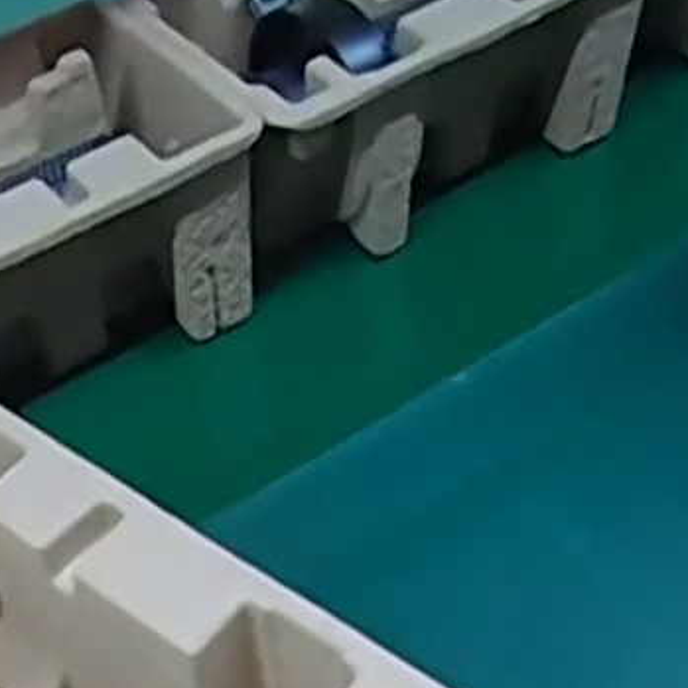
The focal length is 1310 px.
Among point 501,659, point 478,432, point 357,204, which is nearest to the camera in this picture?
point 501,659

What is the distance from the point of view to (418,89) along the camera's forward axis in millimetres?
578

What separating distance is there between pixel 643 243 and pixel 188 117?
0.905 ft

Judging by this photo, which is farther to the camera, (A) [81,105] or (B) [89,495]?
(A) [81,105]

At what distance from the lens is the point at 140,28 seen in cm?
58.1

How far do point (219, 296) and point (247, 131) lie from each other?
0.284ft

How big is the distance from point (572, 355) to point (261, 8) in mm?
219

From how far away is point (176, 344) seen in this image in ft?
1.997

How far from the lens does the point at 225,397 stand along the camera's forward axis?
24.36 inches

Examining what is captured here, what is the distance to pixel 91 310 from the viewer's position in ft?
1.929

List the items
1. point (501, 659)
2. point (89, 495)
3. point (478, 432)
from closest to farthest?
point (89, 495), point (501, 659), point (478, 432)

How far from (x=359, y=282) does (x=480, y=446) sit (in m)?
0.135

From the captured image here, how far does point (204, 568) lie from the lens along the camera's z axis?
0.369 metres

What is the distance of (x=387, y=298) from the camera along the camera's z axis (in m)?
0.650

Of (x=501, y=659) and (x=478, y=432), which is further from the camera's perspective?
(x=478, y=432)

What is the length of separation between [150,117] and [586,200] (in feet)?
0.775

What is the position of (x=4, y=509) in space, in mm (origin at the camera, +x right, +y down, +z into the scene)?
(-103, 50, 387)

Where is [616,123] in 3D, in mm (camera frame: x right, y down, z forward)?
(139, -113, 693)

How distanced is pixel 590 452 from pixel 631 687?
10.4cm

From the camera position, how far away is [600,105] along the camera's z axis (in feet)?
2.229

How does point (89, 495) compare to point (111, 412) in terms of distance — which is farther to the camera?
point (111, 412)

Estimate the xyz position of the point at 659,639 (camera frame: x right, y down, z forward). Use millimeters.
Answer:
(118, 111, 491)

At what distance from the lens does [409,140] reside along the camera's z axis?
0.597 meters
